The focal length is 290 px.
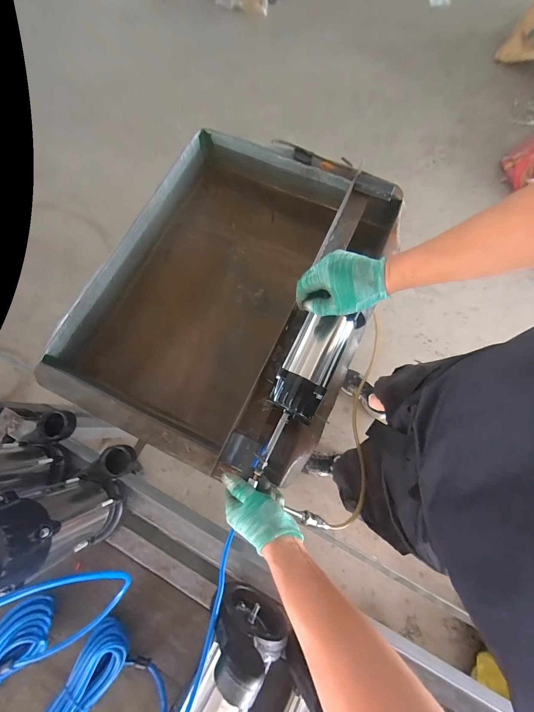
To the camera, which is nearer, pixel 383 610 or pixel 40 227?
pixel 383 610

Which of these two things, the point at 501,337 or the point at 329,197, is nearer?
the point at 329,197

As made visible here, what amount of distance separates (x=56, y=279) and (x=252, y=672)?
1.817m

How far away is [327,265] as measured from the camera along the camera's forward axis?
0.409 meters

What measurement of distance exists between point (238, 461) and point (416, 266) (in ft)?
1.392

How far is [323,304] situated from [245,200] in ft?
2.008

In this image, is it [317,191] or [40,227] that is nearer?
[317,191]

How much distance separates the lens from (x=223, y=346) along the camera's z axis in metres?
0.820

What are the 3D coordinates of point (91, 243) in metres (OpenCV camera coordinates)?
(-1.007, -0.645, 1.637)

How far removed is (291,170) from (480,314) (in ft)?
3.922

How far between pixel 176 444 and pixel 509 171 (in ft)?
6.896

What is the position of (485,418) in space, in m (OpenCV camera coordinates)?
(0.209, 0.060, 0.273)

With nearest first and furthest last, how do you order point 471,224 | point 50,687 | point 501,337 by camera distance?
point 471,224, point 50,687, point 501,337

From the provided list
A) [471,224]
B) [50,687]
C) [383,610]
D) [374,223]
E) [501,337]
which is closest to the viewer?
[471,224]

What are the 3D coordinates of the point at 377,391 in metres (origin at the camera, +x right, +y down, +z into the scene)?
(0.351, 0.113, 0.908)

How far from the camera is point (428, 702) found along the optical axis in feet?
0.853

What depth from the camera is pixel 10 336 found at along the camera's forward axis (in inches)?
54.35

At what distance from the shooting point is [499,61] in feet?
5.654

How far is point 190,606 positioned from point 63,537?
0.247 metres

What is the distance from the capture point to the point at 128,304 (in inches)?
31.03

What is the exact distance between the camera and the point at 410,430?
40.9 centimetres

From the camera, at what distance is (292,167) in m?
0.731

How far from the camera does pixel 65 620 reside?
0.484 meters
